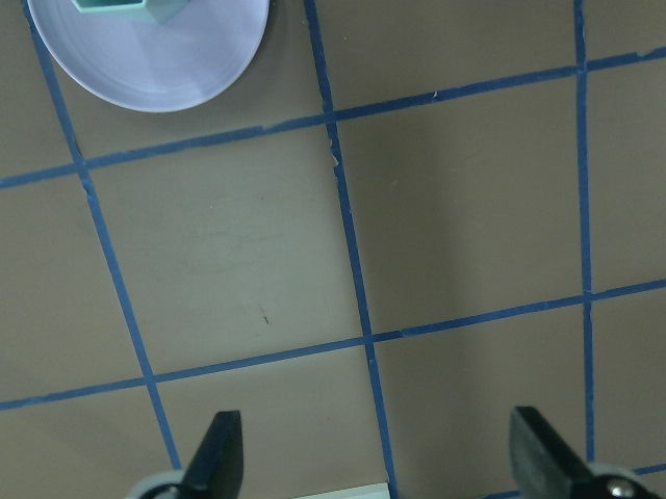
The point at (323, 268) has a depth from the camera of 19.7 in.
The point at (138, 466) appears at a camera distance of 22.0 in.
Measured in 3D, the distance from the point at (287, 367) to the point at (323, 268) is 4.8 in.
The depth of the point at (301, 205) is 18.9 in.
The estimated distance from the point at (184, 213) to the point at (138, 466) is 12.2 in.
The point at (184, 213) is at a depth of 18.8 in.
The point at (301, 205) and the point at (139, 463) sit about 14.1 in from each other.
